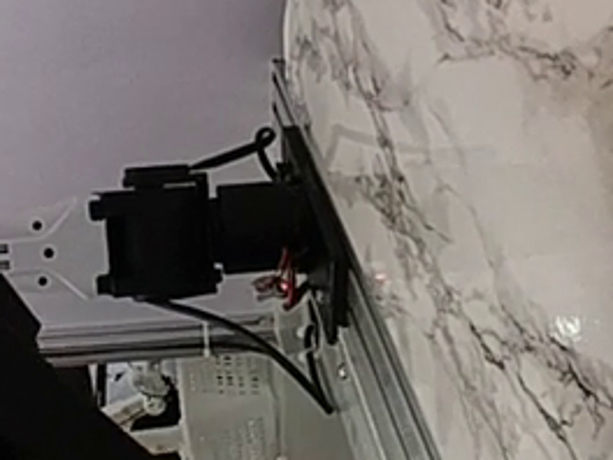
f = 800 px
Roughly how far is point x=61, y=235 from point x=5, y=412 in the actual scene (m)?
~0.359 metres
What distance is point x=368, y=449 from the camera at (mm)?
~428 millimetres
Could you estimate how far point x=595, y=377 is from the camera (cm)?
~18.2 centimetres
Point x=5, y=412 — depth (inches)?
~5.3 inches
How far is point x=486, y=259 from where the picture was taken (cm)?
~24.8 centimetres
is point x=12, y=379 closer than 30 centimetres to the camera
yes
